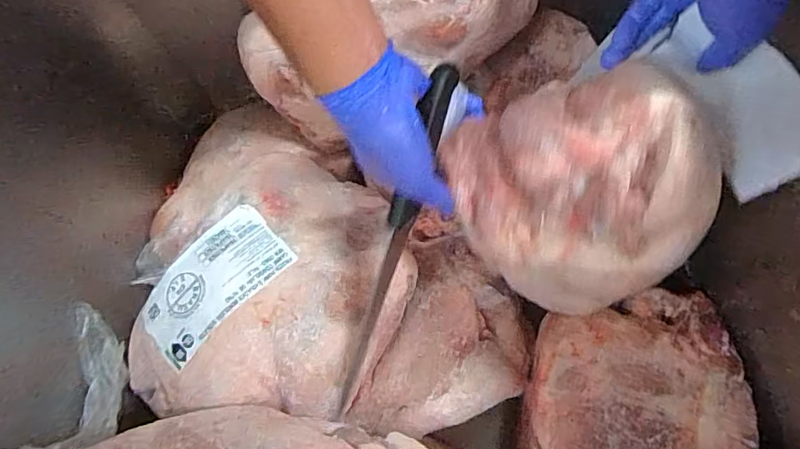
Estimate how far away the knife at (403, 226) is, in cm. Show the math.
Edge pixels: (448, 62), (340, 416)
Real size across the view ≈ 32.5 cm
Size in pixels = √((448 - 340)² + (416 - 62)²) = 370 px
Focal length ≈ 520 px
Distance from the camera = focal length × real size / size in pixels = 520 × 32.5 / 370 = 45.7 cm
